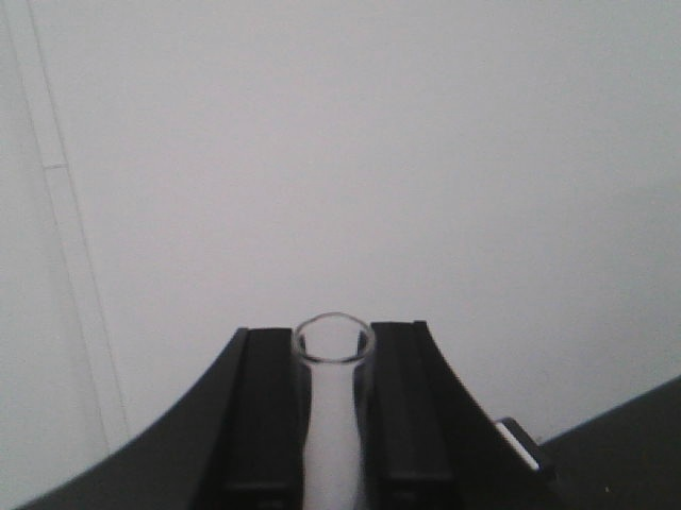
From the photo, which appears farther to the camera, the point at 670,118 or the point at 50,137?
the point at 670,118

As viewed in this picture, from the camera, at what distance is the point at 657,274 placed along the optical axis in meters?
1.042

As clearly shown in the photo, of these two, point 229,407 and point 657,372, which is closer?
point 229,407

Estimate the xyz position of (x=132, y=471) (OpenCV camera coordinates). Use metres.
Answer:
(-0.025, 0.031, 0.068)

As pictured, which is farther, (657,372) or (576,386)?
(657,372)

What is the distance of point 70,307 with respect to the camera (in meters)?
0.627

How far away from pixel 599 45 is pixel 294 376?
1.094 metres

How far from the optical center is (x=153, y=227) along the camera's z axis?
668 millimetres

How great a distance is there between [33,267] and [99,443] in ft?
0.742

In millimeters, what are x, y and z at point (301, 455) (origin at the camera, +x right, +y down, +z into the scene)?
(-4, 34, 79)

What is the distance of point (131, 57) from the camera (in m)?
0.659

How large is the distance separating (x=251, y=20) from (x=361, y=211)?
309 millimetres

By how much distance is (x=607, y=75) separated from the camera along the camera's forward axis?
0.995m

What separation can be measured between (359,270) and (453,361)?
0.225m

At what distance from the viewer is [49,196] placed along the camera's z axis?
0.620m

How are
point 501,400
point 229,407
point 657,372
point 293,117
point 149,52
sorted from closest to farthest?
point 229,407 → point 149,52 → point 293,117 → point 501,400 → point 657,372

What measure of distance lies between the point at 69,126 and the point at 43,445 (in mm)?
376

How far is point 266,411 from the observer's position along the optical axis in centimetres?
8.8

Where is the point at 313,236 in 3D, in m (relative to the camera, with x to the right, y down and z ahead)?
(-0.023, 0.006, 0.756)

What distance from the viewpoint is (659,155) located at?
1.050 metres

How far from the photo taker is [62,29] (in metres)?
0.627

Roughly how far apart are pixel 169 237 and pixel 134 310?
0.101 meters

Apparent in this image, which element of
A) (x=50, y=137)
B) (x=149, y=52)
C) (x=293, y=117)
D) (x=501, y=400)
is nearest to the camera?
(x=50, y=137)
